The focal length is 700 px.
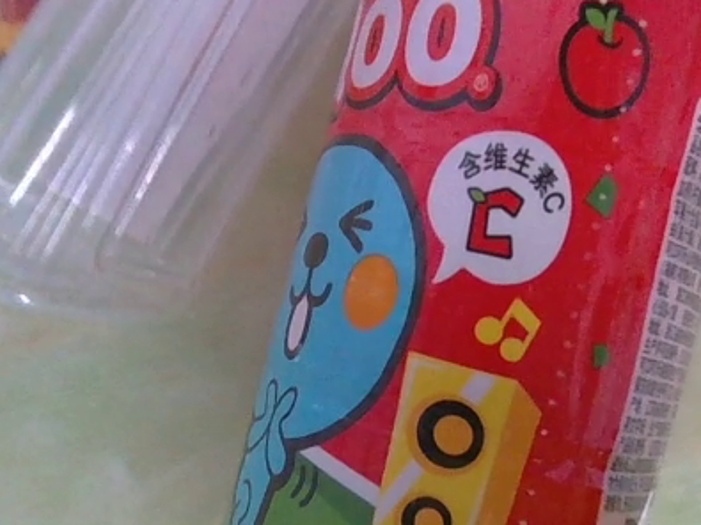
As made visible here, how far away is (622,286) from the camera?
7.4 cm

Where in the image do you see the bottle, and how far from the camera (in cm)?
[497,325], 7.3 cm

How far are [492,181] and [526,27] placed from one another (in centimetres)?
1.8

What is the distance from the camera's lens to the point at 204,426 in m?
0.140

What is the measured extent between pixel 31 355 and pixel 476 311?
10.5 centimetres

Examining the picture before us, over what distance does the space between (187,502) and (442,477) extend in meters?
0.082

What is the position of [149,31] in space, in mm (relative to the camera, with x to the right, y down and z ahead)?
(-40, -46, 145)

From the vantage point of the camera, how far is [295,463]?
0.078 m

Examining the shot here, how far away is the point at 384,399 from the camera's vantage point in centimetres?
7.5

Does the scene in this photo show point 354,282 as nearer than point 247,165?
Yes

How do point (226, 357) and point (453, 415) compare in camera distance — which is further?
point (226, 357)

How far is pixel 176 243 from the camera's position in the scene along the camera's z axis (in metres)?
0.143

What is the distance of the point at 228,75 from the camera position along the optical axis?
14.5 centimetres

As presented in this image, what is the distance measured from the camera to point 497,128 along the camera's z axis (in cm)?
7.6

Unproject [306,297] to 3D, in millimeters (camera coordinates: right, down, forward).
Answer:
(-5, 4, 83)

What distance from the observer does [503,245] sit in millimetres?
74

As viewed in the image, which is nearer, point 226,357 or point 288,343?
point 288,343
